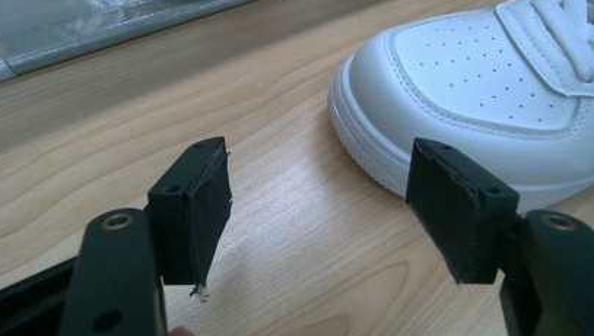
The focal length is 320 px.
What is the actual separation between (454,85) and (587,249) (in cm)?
10.1

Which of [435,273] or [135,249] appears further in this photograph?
[435,273]

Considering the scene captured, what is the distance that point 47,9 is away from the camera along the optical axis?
0.195 metres

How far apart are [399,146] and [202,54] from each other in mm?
133

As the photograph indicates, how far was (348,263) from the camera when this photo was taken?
0.148 metres

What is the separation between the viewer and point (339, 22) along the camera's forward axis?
0.231 m

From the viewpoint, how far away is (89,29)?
0.188 meters

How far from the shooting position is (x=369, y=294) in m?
0.142

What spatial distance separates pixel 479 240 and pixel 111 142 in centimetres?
16.5

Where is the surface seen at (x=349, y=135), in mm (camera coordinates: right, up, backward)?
(27, 17, -160)

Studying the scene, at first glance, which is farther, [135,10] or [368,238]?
[135,10]

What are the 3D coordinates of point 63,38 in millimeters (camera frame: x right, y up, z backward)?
(-135, 75, -182)

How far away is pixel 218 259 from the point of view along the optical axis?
0.141m

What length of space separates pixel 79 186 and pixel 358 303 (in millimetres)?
139

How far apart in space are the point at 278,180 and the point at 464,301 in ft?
0.346

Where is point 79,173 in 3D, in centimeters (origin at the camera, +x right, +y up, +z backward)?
(-10.4, -0.2, -15.1)

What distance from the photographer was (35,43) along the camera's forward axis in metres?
0.179

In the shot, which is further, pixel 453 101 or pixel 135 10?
pixel 135 10

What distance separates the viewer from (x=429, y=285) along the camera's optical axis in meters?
0.148

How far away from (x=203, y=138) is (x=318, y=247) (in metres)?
0.083

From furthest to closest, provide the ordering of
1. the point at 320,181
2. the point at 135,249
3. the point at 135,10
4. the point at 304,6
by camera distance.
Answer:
the point at 304,6 > the point at 135,10 > the point at 320,181 > the point at 135,249

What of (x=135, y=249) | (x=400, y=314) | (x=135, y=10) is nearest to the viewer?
(x=135, y=249)

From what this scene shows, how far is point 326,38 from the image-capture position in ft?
0.725
